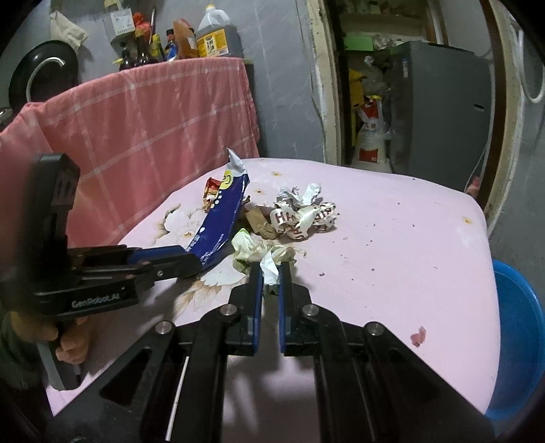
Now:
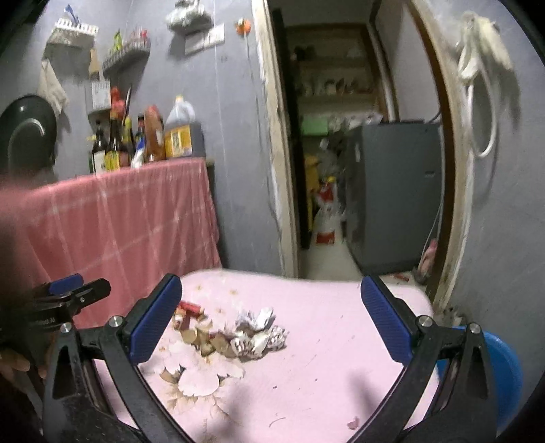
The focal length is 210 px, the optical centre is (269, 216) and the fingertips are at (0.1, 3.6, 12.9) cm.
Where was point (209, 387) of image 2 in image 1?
[237, 274]
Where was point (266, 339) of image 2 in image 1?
[313, 214]
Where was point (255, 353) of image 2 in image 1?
[299, 231]
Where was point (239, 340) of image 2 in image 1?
[281, 211]
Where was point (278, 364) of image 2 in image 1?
[327, 247]
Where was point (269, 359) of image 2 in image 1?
[316, 240]
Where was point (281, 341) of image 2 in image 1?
[332, 218]
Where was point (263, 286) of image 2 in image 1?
[310, 169]
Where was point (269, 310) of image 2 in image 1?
[316, 188]
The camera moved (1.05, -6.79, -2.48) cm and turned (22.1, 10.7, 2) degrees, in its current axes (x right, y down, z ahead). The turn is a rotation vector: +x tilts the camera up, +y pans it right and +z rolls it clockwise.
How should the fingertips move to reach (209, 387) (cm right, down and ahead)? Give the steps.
Match in image 1: (237, 274)
Lens distortion: too large to triangulate
Depth by eye ≈ 15.0 cm
Right of the camera ≈ -6.0 cm
Down from the camera ≈ 17.0 cm
From the fingertips = (right, down, depth) − fingertips = (-6.0, 17.0, 15.0) − (0.1, 3.6, 12.9) = (-6.1, 13.4, 2.1) cm
Would the fingertips close on that exact spot? no
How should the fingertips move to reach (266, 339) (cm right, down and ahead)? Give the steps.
Match in image 1: (313, 214)
Lens distortion: too large to triangulate
Depth by eye ≈ 20.8 cm
Right of the camera ≈ -0.4 cm
Down from the camera ≈ 14.0 cm
From the fingertips = (right, down, depth) − fingertips = (-0.4, 14.0, 20.8) − (0.1, 3.6, 12.9) = (-0.5, 10.4, 7.9) cm
Would the fingertips close on that exact spot? no
